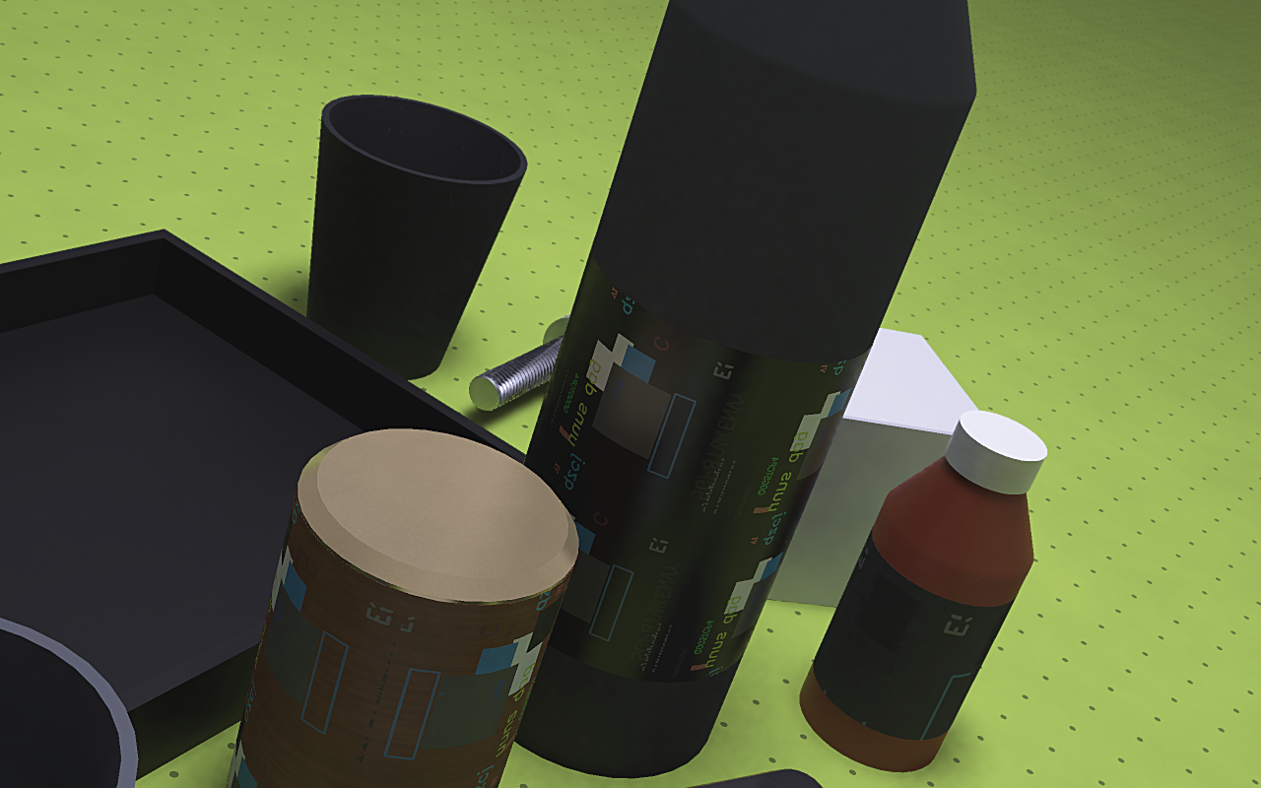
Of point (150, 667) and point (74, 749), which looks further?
point (150, 667)

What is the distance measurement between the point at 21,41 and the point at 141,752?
58.0 centimetres

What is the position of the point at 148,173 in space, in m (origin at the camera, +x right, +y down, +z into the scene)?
(-0.240, -0.110, 0.787)

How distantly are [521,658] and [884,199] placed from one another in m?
0.152

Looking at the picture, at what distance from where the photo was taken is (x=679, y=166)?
418mm

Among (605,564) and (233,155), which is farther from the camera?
(233,155)

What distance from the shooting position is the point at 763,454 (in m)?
0.447

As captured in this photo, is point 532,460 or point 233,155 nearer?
point 532,460

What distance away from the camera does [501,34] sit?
1183 mm

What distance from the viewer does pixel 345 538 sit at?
380 millimetres

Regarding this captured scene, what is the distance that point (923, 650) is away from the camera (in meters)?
0.521

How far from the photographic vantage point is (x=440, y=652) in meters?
0.384

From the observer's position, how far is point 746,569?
472 millimetres

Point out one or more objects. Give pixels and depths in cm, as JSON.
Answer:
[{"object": "can", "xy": [404, 617], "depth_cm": 37.8}, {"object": "bottle", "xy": [927, 599], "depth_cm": 51.3}]

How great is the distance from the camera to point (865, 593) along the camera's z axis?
530 mm

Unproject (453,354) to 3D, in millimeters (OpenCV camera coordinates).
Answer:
(-80, -18, 717)

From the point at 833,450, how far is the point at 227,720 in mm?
240

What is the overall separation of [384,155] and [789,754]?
1.055 feet
